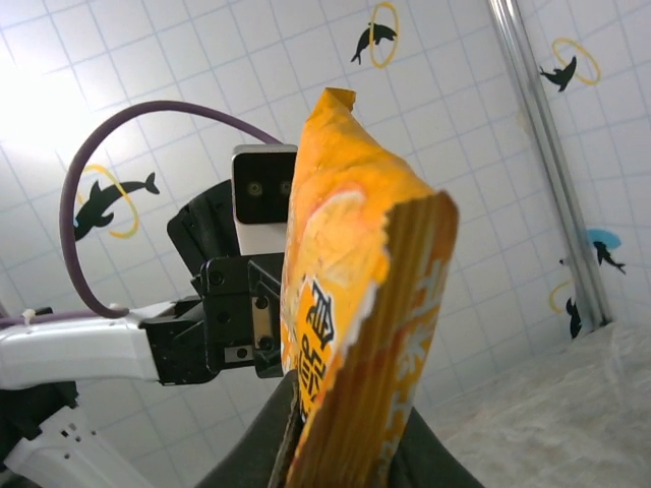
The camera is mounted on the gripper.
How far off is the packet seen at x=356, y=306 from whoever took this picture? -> The depth of the packet seen at x=356, y=306 is 2.1 in.
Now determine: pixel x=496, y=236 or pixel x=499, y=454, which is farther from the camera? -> Of pixel x=496, y=236 and pixel x=499, y=454, the one with the larger depth is pixel x=496, y=236.
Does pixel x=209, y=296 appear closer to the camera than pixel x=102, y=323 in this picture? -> yes
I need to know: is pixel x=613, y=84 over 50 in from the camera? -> no
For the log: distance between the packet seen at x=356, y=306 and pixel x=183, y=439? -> The distance of the packet seen at x=356, y=306 from pixel x=183, y=439 is about 31.8 in.
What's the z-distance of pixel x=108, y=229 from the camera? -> The depth at pixel x=108, y=229 is 26.7 in.
